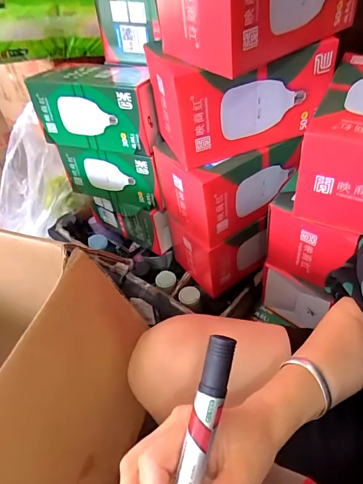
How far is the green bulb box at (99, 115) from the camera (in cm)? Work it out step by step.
Edge pixels: (31, 100), (155, 110)
Real span ~ 20.3 cm
Apparent span = sqrt((155 - 31)**2 + (110 - 100)**2) = 124 px
Focal length ~ 360 px
Distance = focal length * real span / apparent span = 360 * 20.3 / 124 = 58.9 cm
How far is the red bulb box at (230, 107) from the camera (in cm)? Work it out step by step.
Edge pixels: (147, 68), (336, 61)
Real span ~ 26.9 cm
Apparent span = sqrt((336 - 147)**2 + (68 - 61)**2) = 189 px
Distance = focal length * real span / apparent span = 360 * 26.9 / 189 = 51.2 cm
